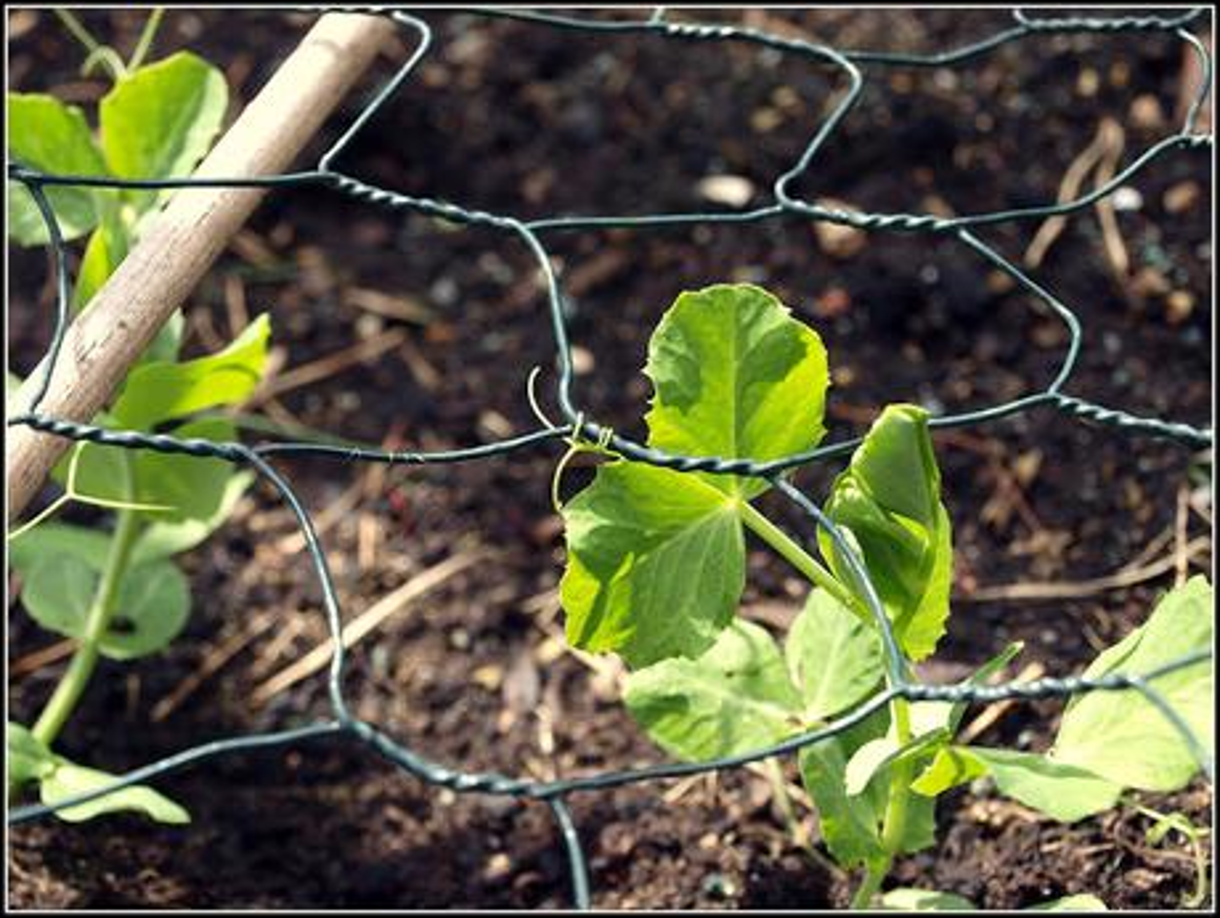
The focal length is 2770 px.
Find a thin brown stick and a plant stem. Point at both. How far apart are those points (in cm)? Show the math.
Thin brown stick: at (1083, 585), depth ≈ 33.2 cm
Plant stem: at (91, 630), depth ≈ 31.2 cm
Offset in the image plane ≈ 11.5 cm
Depth offset = 33.2 - 31.2 = 2.0 cm
Distance = √(offset in the image plane² + depth offset²) = √(11.5² + 2.0²) = 11.7 cm
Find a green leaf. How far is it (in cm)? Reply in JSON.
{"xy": [897, 526], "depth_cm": 24.9}
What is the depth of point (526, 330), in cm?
38.5
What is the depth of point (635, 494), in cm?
25.4
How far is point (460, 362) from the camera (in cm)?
38.3
